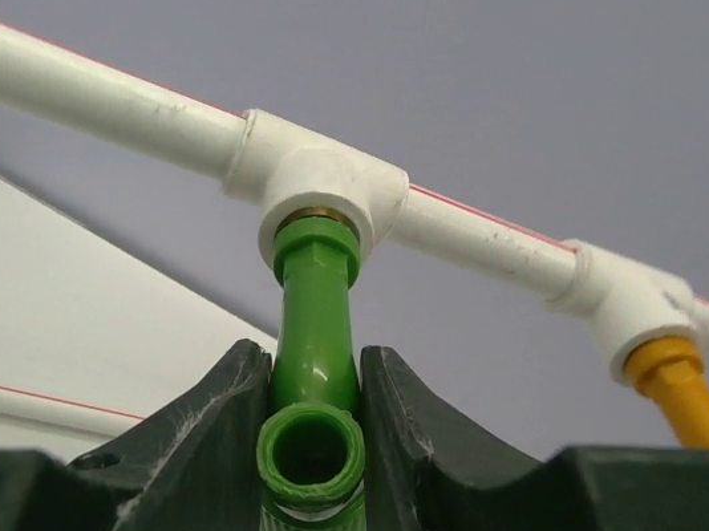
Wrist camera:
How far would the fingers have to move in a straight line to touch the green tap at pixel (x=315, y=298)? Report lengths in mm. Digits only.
16

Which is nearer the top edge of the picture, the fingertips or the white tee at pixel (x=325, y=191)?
the white tee at pixel (x=325, y=191)

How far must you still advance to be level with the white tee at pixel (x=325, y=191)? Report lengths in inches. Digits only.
2

